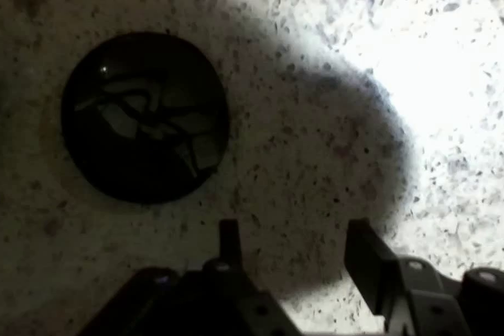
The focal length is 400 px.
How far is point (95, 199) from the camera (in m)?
0.200
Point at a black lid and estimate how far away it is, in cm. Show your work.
Location: (145, 114)
Edges: (145, 32), (145, 203)
Span in the image = 203 - 32 = 171 px
Actual span ≈ 7.5 cm
Distance from the camera = focal length × actual span / span in the image = 400 × 7.5 / 171 = 17.5 cm
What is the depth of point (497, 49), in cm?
17.5
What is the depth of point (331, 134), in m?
0.187
